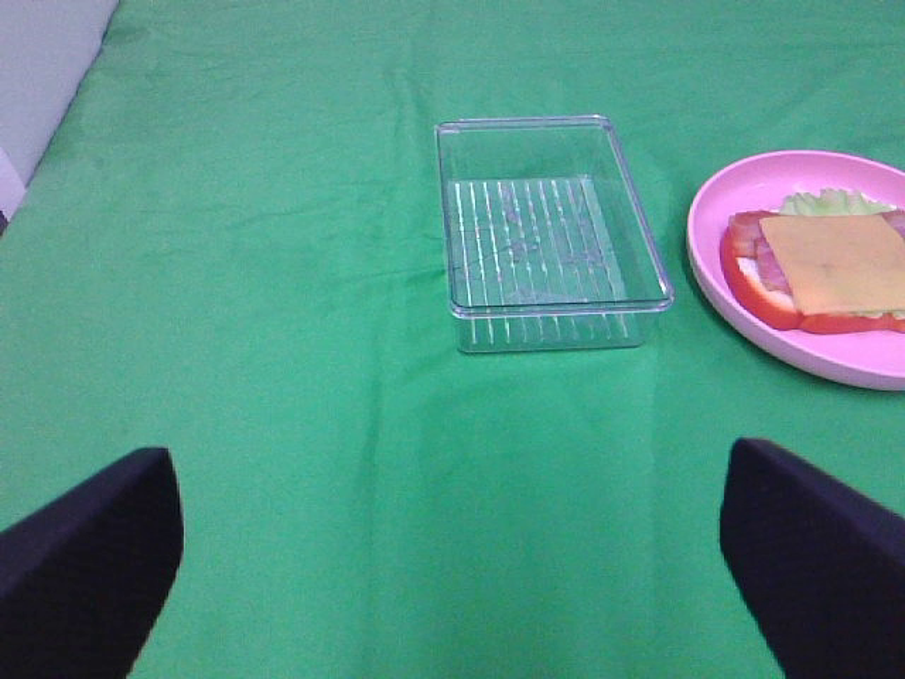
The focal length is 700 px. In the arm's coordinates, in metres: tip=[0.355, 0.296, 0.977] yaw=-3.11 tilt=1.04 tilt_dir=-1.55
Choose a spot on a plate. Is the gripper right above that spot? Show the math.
Plate: at (717, 289)
Where the gripper would land: below the picture
Gap right in the picture: about 0.180 m
Gap up in the picture: about 0.238 m
Picture right, in the arm's axes = (cos(yaw), sin(yaw)) = (cos(-3.11), sin(-3.11)) = (-1.000, -0.032)
Picture up, in the arm's axes = (-sin(yaw), cos(yaw)) = (0.032, -1.000)
Move = gap right * picture right + gap up * picture up = 0.180 * (-1.000, -0.032) + 0.238 * (0.032, -1.000) = (-0.172, -0.244) m
Target = tip + move = (0.355, 0.296) + (-0.172, -0.244) = (0.183, 0.052) m
Distance to move = sqrt((-0.172)^2 + (-0.244)^2) = 0.299 m
Lined up (within 0.02 m)? 0.299 >= 0.02, so no
